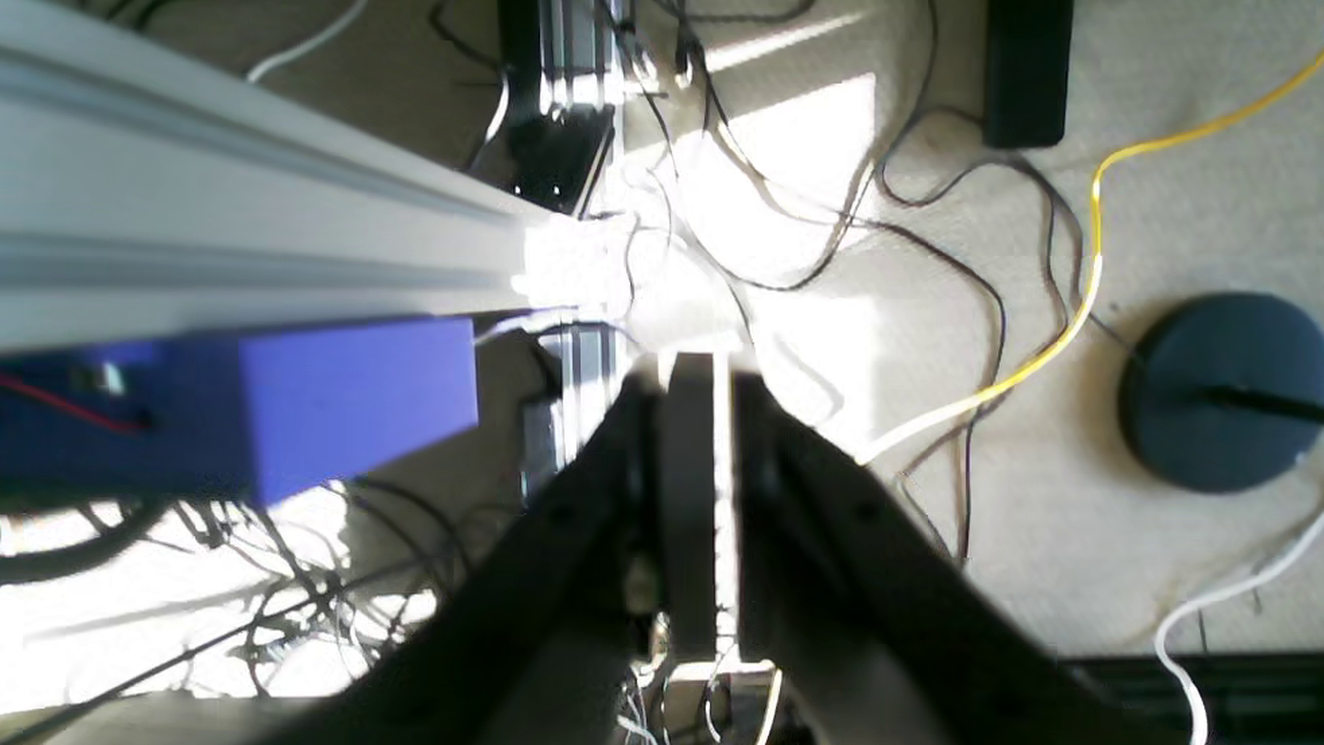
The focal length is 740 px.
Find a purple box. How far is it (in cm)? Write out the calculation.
Pixel: (202, 406)
Edges: (173, 337), (183, 497)
Apparent size = √((183 − 173)² + (497 − 337)²) = 160 px
Actual size ≈ 3.7 cm
Depth = focal length × actual size ÷ apparent size = 740 × 3.7 ÷ 160 = 17.1 cm
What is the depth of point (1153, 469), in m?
0.862
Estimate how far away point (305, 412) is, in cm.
18.6
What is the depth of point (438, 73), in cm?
75.7
